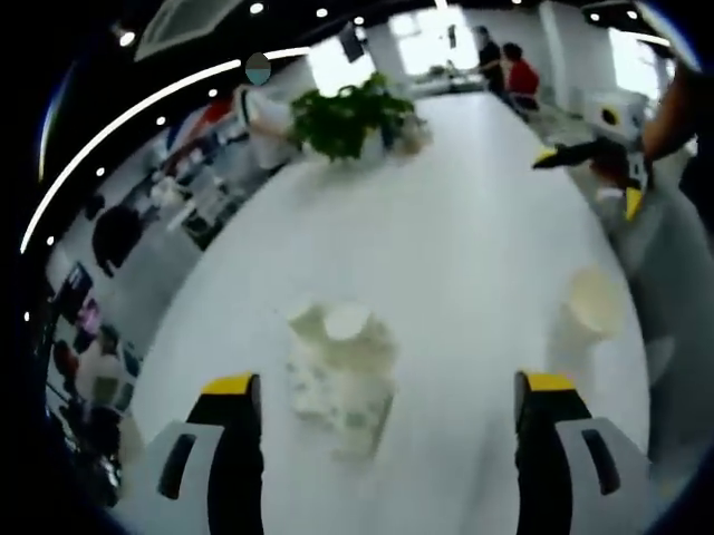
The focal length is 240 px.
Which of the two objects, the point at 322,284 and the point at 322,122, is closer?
the point at 322,284

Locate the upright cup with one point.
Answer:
(595, 307)

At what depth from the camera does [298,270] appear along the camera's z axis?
0.461 m

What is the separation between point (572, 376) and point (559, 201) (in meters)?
0.347

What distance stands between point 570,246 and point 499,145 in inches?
18.02

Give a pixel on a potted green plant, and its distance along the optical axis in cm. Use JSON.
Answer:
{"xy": [346, 117], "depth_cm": 51.5}

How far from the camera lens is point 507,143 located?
1.912 ft

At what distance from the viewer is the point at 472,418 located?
20.4 cm

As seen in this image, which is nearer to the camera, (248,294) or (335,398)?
(335,398)

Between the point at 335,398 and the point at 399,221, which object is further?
the point at 399,221

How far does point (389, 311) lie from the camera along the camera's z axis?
1.081 ft

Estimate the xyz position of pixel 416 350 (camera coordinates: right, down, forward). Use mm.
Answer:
(43, 94, 279)

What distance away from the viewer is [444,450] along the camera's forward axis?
190mm

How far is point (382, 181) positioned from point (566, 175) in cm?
48.7

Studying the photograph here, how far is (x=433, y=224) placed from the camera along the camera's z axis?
42.3cm

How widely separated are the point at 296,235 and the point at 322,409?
1.456 ft

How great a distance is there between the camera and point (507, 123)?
0.718 metres

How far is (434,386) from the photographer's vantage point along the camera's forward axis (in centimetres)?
24.3

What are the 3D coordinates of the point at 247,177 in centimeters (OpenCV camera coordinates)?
(-137.2, -98.4, 199.5)
